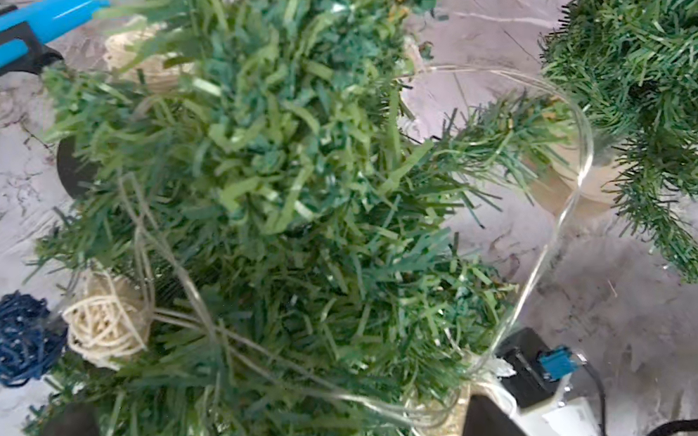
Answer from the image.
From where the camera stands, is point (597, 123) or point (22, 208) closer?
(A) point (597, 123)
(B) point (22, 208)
A
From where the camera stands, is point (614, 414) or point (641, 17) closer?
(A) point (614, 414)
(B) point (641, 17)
B
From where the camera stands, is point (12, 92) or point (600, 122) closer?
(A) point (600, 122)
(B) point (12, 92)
A
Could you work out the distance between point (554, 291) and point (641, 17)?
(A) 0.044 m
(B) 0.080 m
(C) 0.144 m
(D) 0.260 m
D
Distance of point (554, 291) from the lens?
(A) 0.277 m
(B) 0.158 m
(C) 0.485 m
C
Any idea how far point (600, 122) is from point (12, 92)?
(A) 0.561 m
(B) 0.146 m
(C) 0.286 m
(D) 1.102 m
A
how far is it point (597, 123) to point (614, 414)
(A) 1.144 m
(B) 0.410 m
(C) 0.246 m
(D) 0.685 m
C
